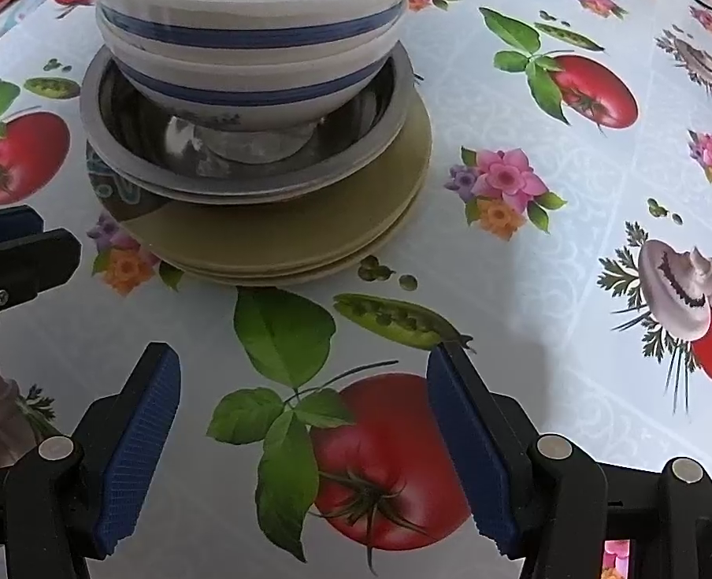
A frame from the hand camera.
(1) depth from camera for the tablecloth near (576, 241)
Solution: 0.217 m
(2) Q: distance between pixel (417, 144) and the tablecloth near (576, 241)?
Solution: 0.093 m
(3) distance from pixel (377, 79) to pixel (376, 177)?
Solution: 0.039 m
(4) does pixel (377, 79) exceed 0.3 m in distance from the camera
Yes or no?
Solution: no
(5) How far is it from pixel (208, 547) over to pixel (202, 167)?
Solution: 0.144 m
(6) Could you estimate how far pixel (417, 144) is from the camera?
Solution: 0.194 m
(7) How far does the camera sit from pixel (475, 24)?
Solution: 0.284 m
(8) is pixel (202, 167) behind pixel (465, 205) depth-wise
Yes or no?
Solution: no
